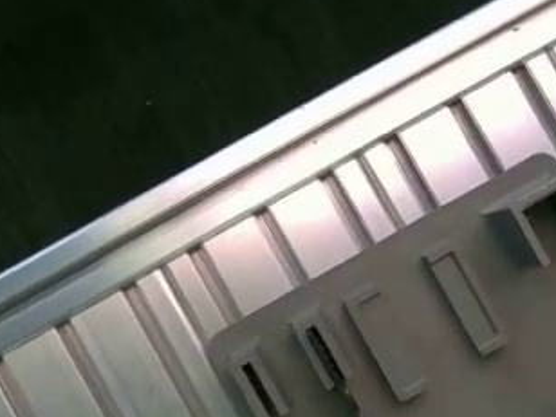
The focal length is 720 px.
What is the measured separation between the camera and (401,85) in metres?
0.39

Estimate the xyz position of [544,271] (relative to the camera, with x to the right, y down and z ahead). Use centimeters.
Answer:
(13.9, 3.3, 36.8)

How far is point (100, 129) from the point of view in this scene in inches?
48.34

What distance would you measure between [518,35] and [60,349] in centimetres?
29.7

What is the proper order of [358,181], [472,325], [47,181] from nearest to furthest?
[472,325], [358,181], [47,181]

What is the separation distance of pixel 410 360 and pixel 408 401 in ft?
0.08

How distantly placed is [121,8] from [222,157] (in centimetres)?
95.4

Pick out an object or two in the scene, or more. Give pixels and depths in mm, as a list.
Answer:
- grey holder plate (522, 363): 363 mm

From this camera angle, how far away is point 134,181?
121.5 cm

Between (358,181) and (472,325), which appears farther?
(358,181)

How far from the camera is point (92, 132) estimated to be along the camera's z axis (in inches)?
48.32

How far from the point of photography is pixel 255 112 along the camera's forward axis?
122.2cm

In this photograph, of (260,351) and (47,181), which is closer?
(260,351)

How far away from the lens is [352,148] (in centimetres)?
38.3

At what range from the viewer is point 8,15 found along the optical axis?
4.101ft

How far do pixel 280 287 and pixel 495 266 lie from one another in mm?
112

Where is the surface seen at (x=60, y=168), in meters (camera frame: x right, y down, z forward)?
(-0.366, -0.067, 1.222)

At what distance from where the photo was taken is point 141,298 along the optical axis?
383 mm
